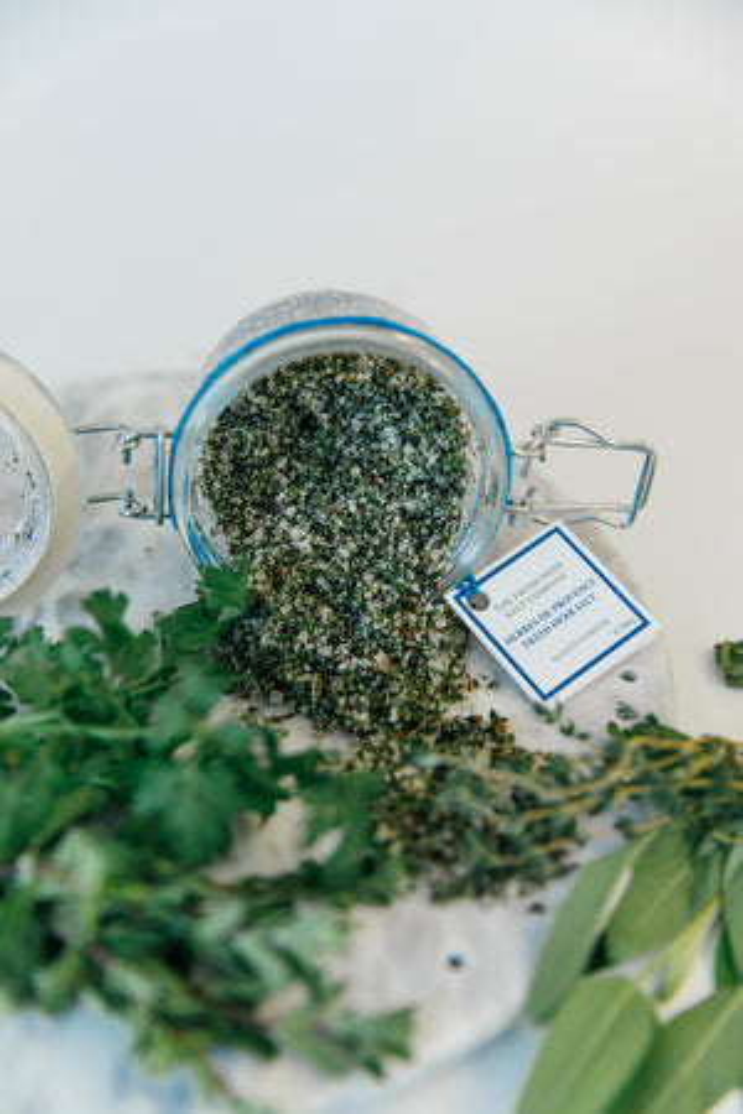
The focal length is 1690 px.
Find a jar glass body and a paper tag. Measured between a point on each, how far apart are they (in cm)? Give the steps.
Jar glass body: at (340, 337), depth ~ 36.8 cm
Paper tag: at (553, 615), depth ~ 40.4 cm
Difference across the image ~ 8.0 cm
Depth difference = 40.4 - 36.8 = 3.6 cm
Total distance = sqrt(difference across the image**2 + depth difference**2) = sqrt(8.0**2 + 3.6**2) = 8.8 cm
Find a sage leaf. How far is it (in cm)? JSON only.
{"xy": [578, 929], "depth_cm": 34.0}
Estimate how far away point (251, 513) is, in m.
0.392
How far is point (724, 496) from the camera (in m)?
0.476
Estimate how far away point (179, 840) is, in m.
0.322
